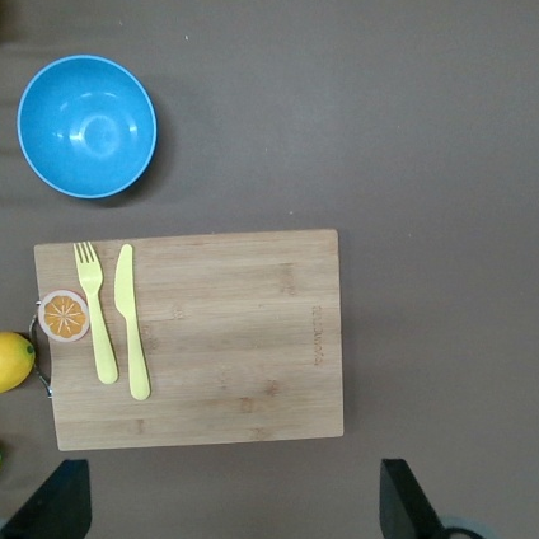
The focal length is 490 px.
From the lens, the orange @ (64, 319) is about 21.2 in away.
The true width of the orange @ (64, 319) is 2.2 in.
